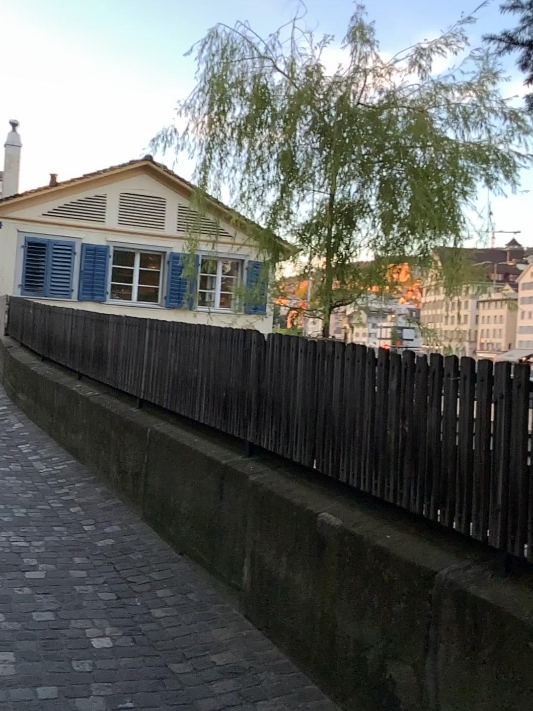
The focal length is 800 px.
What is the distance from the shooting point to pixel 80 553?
4.45 metres

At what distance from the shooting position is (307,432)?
367 cm

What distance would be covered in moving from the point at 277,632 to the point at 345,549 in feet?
2.18

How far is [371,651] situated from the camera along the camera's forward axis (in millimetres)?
2932

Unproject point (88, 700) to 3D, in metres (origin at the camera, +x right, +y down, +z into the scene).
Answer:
(-0.64, 1.25, 2.94)

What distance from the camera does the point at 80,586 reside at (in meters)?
3.98

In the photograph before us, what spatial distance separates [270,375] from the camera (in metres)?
3.99

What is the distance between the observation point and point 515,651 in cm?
231

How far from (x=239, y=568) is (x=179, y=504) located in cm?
86

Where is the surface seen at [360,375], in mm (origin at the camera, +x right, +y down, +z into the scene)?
(386, 83, 3329)

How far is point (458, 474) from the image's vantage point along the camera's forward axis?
274cm

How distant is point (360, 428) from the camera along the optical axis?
3.30m

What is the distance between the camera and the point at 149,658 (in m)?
3.32

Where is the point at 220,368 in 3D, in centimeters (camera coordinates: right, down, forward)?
(-26, 7, 447)
